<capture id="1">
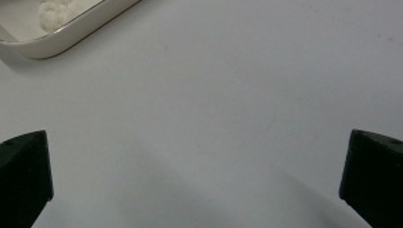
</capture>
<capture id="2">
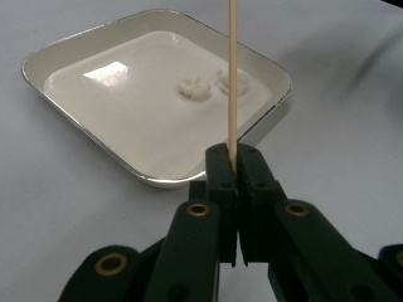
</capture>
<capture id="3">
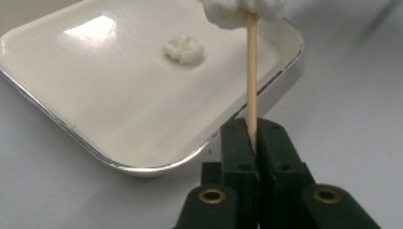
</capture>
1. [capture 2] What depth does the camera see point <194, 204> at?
72mm
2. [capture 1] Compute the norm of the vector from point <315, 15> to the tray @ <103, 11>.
128mm
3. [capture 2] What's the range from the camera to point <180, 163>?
167mm
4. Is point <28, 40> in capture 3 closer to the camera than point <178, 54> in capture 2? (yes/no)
yes
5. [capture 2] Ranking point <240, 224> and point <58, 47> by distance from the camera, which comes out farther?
point <58, 47>
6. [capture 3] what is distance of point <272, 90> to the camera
195mm
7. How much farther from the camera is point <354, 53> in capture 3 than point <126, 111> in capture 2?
42mm
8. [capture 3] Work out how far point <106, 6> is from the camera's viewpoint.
225mm
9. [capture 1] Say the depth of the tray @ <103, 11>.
186mm
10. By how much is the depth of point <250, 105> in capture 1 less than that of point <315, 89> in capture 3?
55mm
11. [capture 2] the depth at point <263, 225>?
73mm
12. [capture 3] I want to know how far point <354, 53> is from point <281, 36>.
62mm
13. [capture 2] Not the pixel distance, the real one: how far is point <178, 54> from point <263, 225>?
199mm
